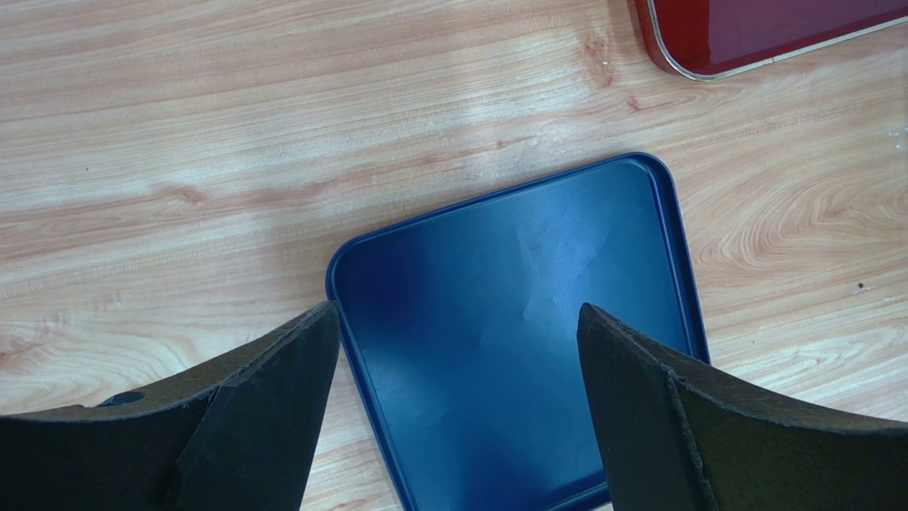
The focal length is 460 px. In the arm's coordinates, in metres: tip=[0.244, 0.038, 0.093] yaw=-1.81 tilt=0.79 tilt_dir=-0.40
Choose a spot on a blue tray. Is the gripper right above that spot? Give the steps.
Blue tray: pixel (462, 286)
Going straight down, the gripper lands at: (430, 281)
Offset right in the image ~ 0.016 m
Offset up in the image ~ -0.003 m
Image right, in the arm's axes = (cos(yaw), sin(yaw)) = (cos(-1.81), sin(-1.81)) = (-0.237, -0.972)
Image up, in the arm's axes = (-sin(yaw), cos(yaw)) = (0.972, -0.237)
Move = offset right * image right + offset up * image up = 0.016 * (-0.237, -0.972) + (-0.003) * (0.972, -0.237) = (-0.007, -0.015) m
Goal = tip + move = (0.244, 0.038) + (-0.007, -0.015) = (0.237, 0.023) m
Distance to move = sqrt((-0.007)**2 + (-0.015)**2) = 0.017 m
Lined up (within 0.02 m)? 0.017 < 0.02, so yes
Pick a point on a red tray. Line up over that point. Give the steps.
Red tray: pixel (713, 37)
Going straight down, the gripper lands at: (430, 281)
Offset right in the image ~ 0.152 m
Offset up in the image ~ 0.130 m
Image right, in the arm's axes = (cos(yaw), sin(yaw)) = (cos(-1.81), sin(-1.81)) = (-0.237, -0.972)
Image up, in the arm's axes = (-sin(yaw), cos(yaw)) = (0.972, -0.237)
Move = offset right * image right + offset up * image up = 0.152 * (-0.237, -0.972) + 0.130 * (0.972, -0.237) = (0.090, -0.179) m
Goal = tip + move = (0.244, 0.038) + (0.090, -0.179) = (0.334, -0.141) m
Distance to move = sqrt(0.090**2 + (-0.179)**2) = 0.200 m
Already lined up (within 0.02 m)? 0.200 >= 0.02, so no
